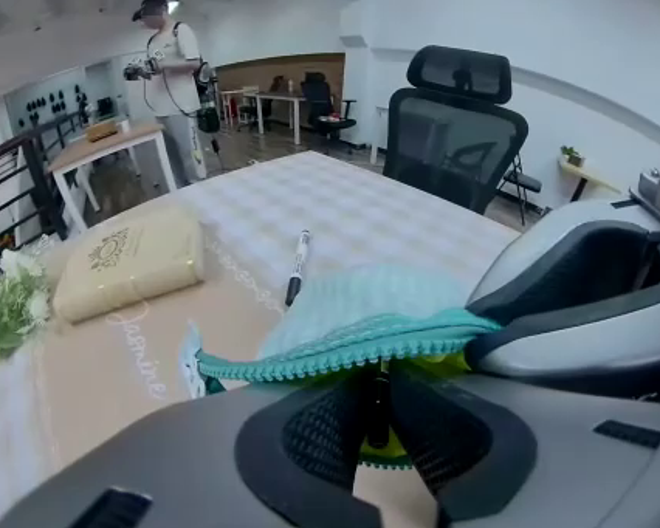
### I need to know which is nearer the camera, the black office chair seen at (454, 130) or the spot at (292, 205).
spot at (292, 205)

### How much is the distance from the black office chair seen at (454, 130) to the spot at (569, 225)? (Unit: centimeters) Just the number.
84.9

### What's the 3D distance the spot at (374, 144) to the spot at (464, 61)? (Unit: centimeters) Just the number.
265.1

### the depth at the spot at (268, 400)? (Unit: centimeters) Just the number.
7.1

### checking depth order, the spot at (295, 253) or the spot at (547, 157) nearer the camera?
spot at (295, 253)

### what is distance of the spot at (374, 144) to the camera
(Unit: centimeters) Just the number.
297.9

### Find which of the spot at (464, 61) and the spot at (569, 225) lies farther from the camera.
spot at (464, 61)

